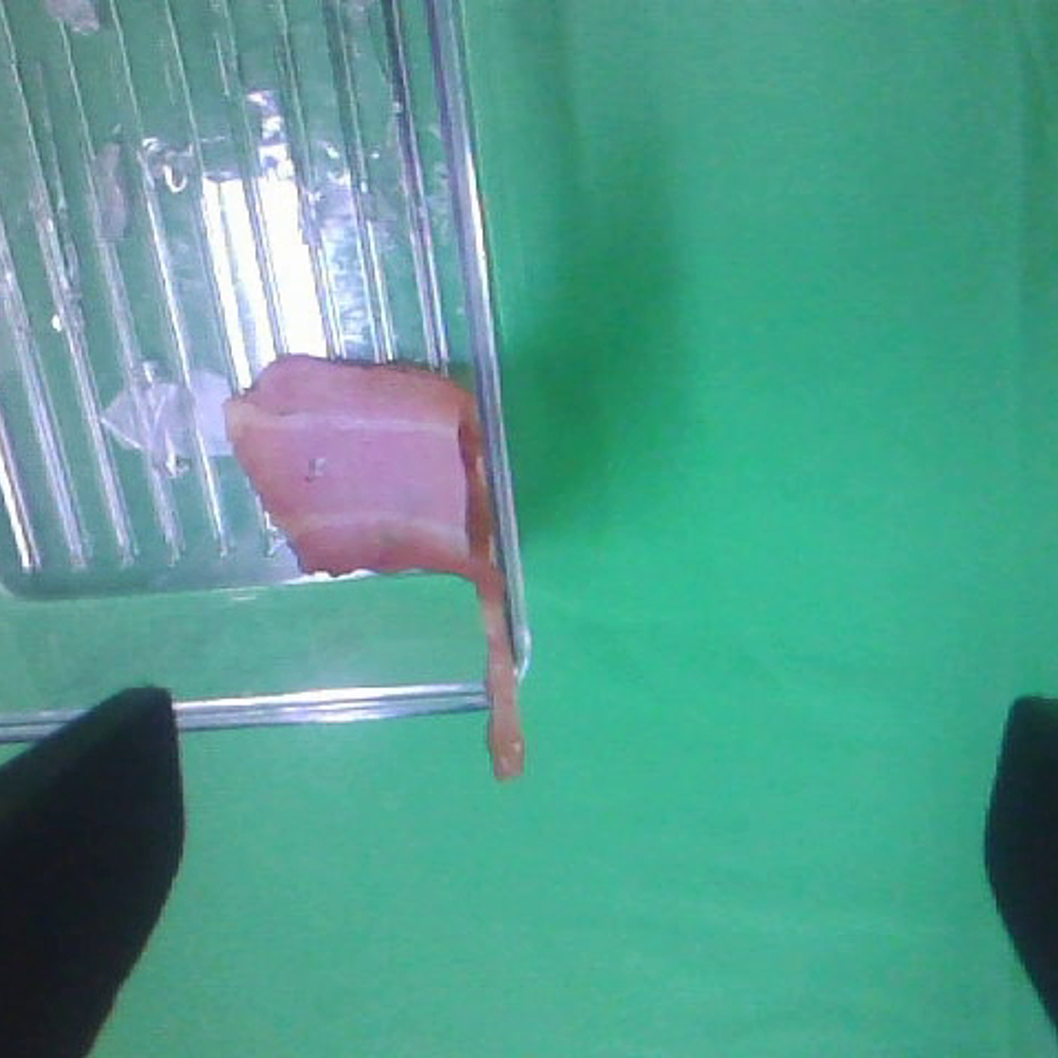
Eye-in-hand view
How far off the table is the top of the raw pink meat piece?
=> about 2.0 centimetres
